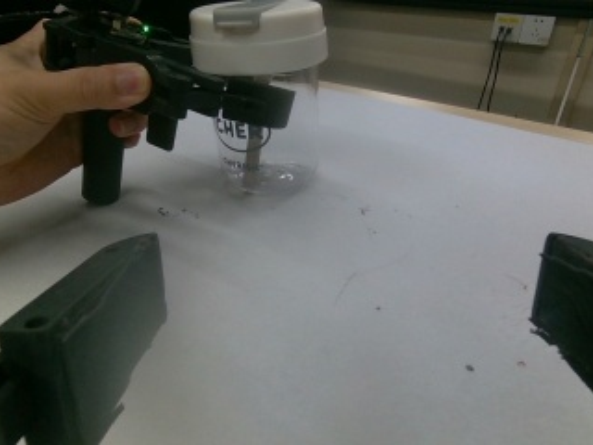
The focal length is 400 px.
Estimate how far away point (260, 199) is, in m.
0.27
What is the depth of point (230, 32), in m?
0.21
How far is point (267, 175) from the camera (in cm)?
26.8
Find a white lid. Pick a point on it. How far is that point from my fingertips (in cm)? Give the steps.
Where the fingertips would meet: at (344, 245), depth ≈ 11.2 cm
White lid: at (265, 39), depth ≈ 21.2 cm
Ahead = object depth - fingertip depth = 21.2 - 11.2 = 10.0 cm
Right of the fingertips ≈ -3.3 cm
Down from the fingertips ≈ -10.3 cm
Straight-line distance = sqrt(ahead^2 + right^2 + down^2) = sqrt(10.0^2 + (-3.3)^2 + (-10.3)^2) = 14.7 cm
